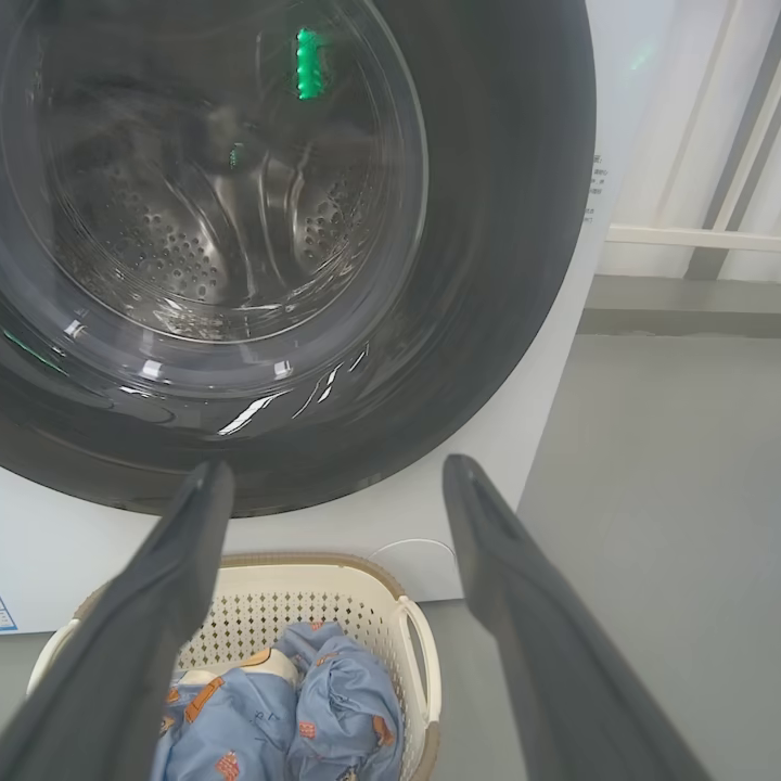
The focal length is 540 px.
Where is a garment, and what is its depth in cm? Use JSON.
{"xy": [348, 746], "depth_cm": 40.6}
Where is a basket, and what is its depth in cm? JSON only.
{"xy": [281, 589], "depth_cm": 51.7}
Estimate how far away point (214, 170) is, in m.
0.375
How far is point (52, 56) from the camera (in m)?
0.310
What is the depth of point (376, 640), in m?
0.504
